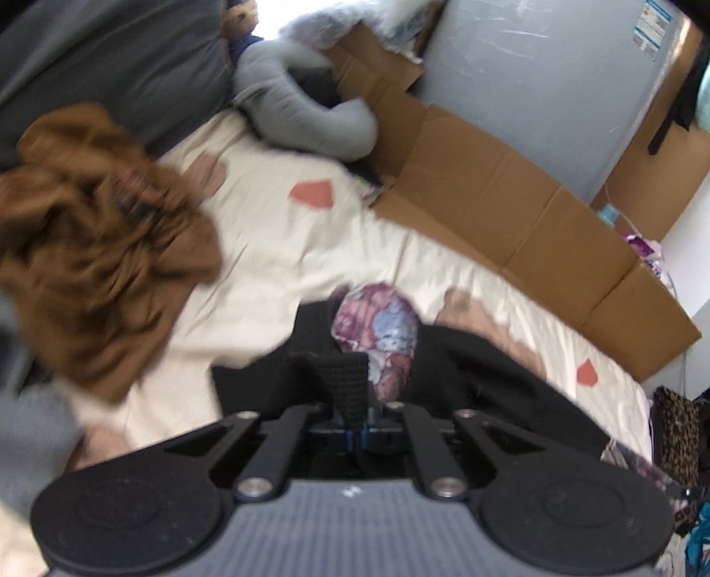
Comparing how far pixel (254, 166) and pixel (100, 140) are from the camera, the farther is pixel (254, 166).
Measured from the camera, pixel (113, 428) is 213 millimeters away.
The distance between the lens and pixel (304, 444) is 85 millimeters.
The distance between the lens and pixel (120, 407) is 228 millimeters.
Seen from the camera, pixel (186, 284) lies at a depth of 314 millimeters.
The distance from the camera to pixel (338, 41) is 494 millimeters.
